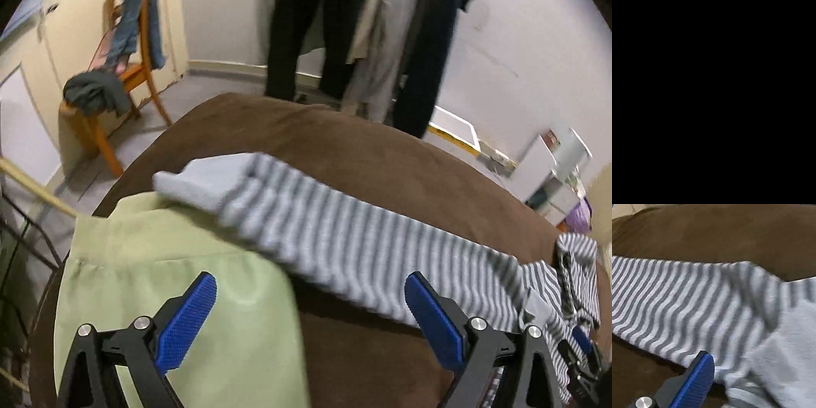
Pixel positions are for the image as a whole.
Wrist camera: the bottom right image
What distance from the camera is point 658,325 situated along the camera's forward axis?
0.291 meters

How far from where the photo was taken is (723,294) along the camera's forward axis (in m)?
0.285

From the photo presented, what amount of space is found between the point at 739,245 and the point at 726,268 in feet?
0.214

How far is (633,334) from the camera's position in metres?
0.291

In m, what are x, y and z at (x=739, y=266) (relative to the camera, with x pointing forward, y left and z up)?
(0.261, -0.027, 0.043)

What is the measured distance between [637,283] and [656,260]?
46 millimetres

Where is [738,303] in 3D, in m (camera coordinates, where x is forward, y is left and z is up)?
(0.268, -0.027, 0.003)

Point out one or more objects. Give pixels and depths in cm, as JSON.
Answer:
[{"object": "brown bed", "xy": [754, 232], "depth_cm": 33.8}]

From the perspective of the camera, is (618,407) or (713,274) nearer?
(618,407)

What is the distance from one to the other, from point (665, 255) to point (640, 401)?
0.326 metres

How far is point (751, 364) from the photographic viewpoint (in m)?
0.191

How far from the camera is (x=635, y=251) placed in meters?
0.431

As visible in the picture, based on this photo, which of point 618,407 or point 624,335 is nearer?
point 618,407

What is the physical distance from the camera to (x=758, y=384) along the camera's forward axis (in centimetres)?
19.5

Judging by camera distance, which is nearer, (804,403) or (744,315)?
(804,403)

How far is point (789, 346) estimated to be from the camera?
20.1 centimetres

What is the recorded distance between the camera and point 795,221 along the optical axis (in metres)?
0.324
